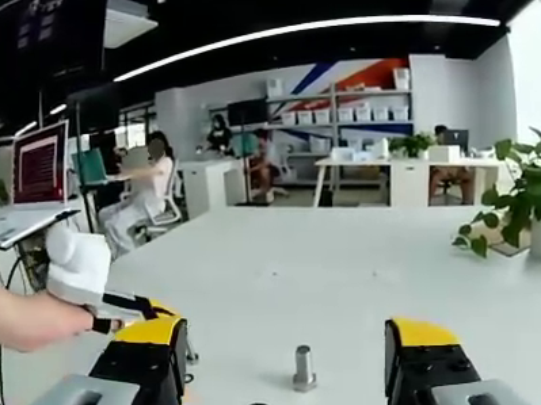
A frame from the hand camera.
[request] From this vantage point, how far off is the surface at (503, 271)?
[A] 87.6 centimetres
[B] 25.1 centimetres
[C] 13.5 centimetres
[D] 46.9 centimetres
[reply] D
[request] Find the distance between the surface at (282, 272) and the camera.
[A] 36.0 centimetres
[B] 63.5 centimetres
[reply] B
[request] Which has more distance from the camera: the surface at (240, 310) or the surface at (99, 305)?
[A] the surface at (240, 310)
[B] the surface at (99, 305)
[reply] A
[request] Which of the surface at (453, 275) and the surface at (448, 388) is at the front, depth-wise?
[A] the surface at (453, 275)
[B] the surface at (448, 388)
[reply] B
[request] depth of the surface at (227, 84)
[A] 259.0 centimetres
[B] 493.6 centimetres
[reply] B
